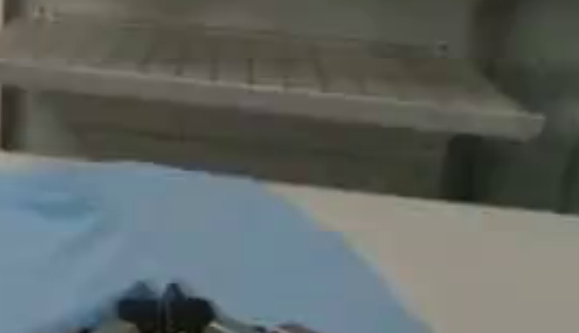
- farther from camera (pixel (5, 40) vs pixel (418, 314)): Pixel (5, 40)
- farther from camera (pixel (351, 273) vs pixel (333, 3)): Pixel (333, 3)
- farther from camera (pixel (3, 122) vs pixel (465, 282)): Pixel (3, 122)
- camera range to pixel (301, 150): 1469 mm
